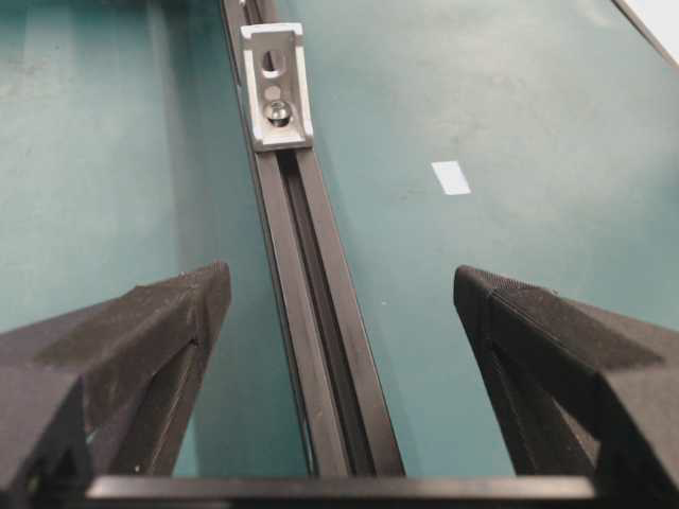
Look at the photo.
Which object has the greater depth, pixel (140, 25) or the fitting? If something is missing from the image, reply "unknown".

pixel (140, 25)

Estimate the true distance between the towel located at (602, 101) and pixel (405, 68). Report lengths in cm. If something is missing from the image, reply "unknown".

unknown

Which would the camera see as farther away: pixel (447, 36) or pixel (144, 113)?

pixel (447, 36)

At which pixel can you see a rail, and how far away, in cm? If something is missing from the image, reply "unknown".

(324, 319), 17.1 cm

